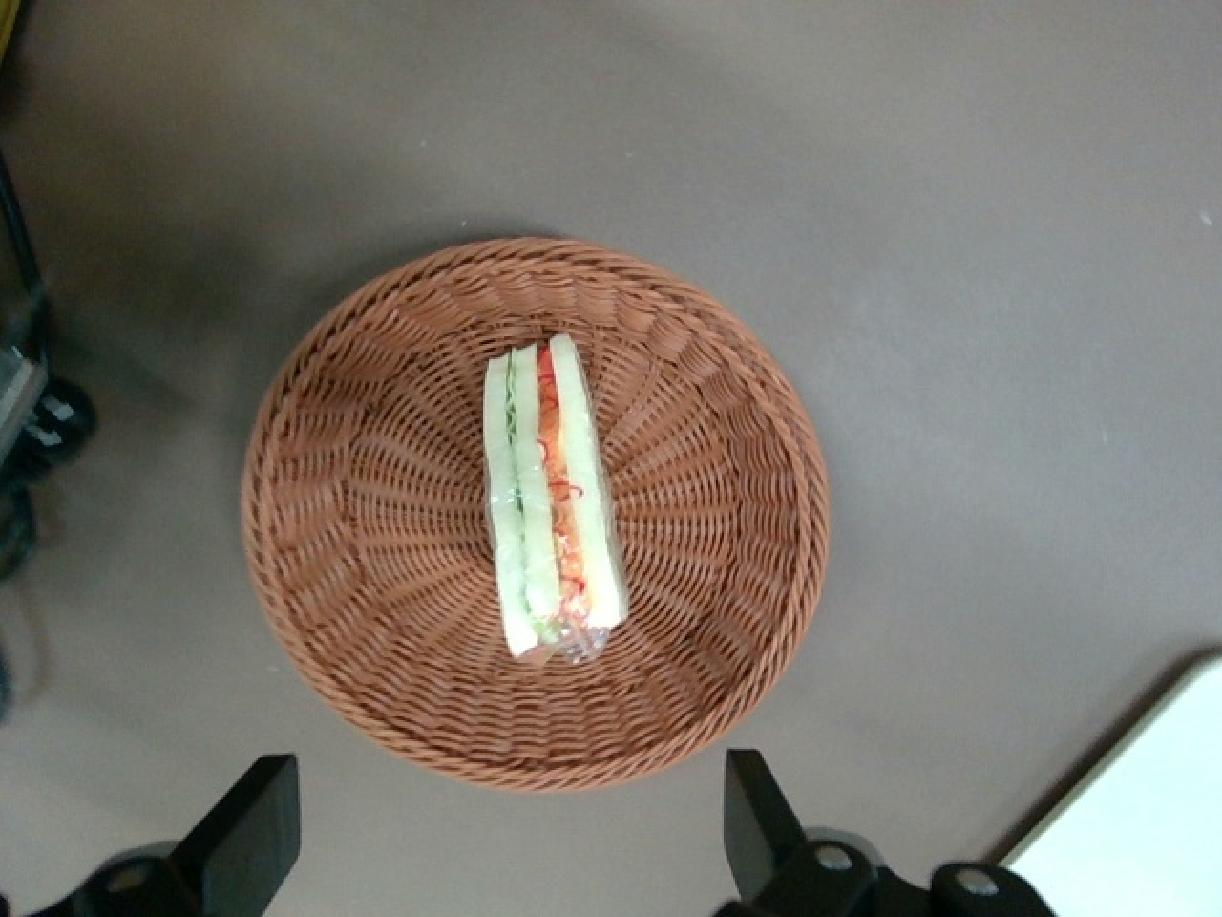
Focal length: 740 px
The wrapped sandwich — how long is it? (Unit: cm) 15.3 centimetres
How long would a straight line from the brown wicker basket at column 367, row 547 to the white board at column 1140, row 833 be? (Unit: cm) 51.7 centimetres
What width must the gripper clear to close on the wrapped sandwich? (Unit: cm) 5.4 centimetres
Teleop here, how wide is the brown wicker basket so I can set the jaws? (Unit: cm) 28.7 centimetres
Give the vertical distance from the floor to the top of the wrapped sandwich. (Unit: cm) 12.3 centimetres
